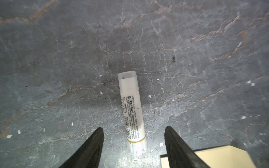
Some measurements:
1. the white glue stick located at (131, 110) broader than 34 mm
Nope
